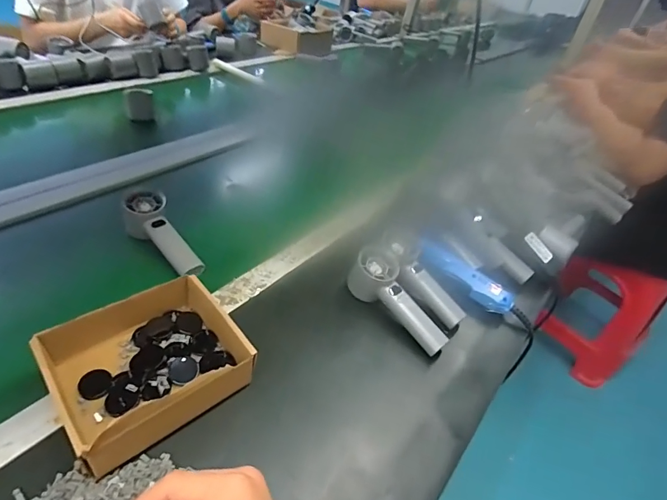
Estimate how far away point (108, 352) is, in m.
0.37
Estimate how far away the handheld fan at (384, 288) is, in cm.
53.6
